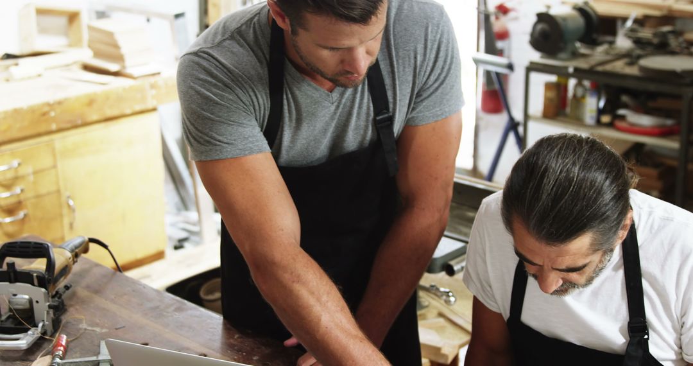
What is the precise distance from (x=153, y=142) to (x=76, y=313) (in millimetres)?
1650

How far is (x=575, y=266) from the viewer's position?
5.09 ft

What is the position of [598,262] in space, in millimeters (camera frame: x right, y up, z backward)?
(519, -163, -1588)

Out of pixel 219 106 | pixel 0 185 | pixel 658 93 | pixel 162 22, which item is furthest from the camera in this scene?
pixel 162 22

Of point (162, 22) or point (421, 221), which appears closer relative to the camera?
point (421, 221)

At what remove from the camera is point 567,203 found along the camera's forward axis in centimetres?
147

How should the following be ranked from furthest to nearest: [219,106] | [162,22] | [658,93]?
[162,22] → [658,93] → [219,106]

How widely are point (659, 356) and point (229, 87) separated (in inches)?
42.8

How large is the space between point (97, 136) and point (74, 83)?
253 millimetres

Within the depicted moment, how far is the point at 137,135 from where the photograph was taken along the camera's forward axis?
3379 millimetres

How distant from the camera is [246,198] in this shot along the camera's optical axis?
1.59m

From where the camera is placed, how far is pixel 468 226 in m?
2.58

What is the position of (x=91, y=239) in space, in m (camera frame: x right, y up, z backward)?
(-0.71, -0.16, -2.16)

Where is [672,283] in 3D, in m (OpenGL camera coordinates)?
(0.68, -0.21, -1.60)

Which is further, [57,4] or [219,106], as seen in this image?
[57,4]

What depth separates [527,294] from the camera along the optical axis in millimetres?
1780

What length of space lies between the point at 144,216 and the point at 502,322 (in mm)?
2144

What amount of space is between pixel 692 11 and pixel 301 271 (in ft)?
10.2

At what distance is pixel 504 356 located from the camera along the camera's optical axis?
1.87m

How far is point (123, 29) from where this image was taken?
11.2ft

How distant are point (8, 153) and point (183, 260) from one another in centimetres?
97

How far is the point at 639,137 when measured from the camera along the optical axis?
3871 millimetres

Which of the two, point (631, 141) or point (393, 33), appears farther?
point (631, 141)
